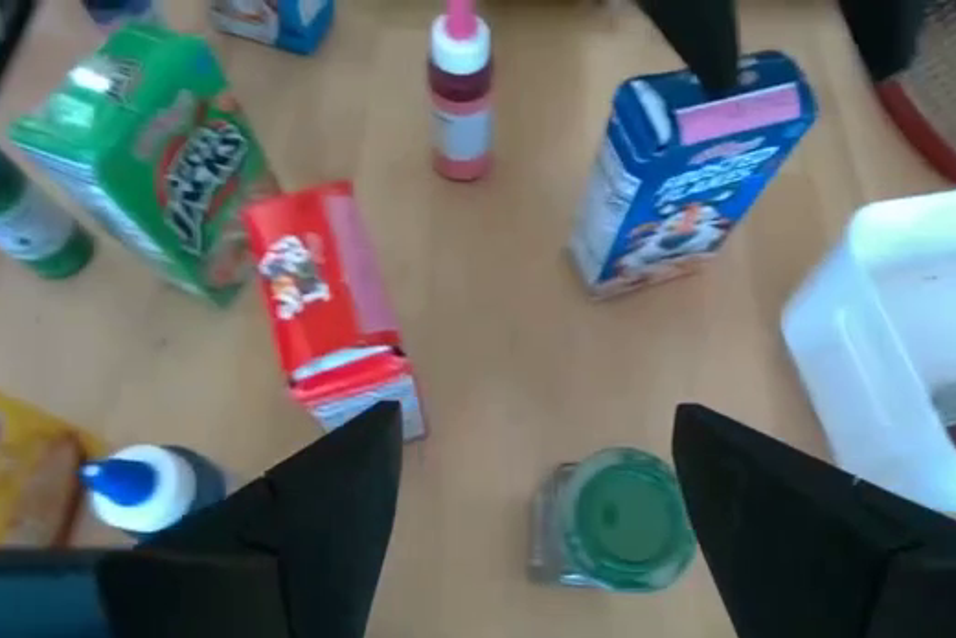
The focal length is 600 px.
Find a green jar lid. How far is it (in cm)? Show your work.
Position in the image: (622, 519)
Edges: (600, 451), (645, 591)
Span in the image = sqrt((645 - 600)**2 + (591 - 451)**2) = 147 px
Physical span ~ 4.4 cm
Distance = focal length * physical span / span in the image = 600 * 4.4 / 147 = 18.0 cm
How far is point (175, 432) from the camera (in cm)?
29.8
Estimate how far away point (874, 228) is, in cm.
27.8
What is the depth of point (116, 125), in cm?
22.2
